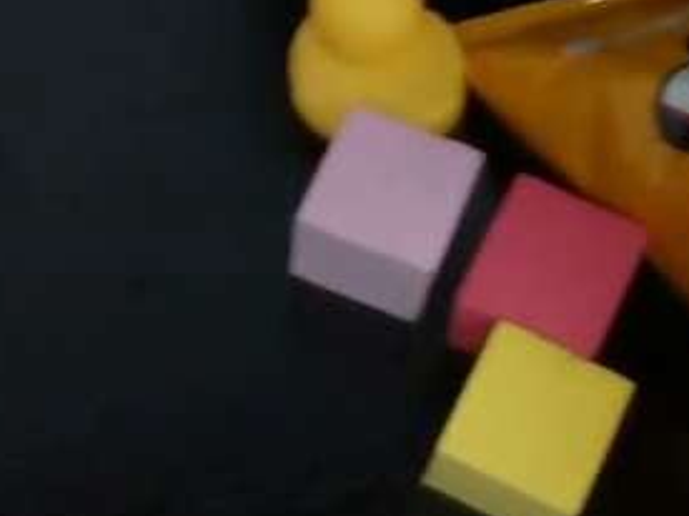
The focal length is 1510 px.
1. What's the spatial distance between point (437, 184) and point (304, 21)? Measure in inches.
3.2 in.
2. farther from camera: point (449, 454) than point (534, 126)? Yes or no?
No.
3. distance camera point (685, 151)
Measure in inches.
14.1 in.
4. distance camera point (437, 184)
Measure in inches.
15.2 in.
5. Where along the depth axis is point (139, 434), counting from the camera? Measure in inches.
15.1 in.
6. i need the depth for point (304, 21)
Measure in inches.
17.3 in.
7. What's the distance between point (449, 454) and point (139, 434)? Measure in inches.
3.3 in.
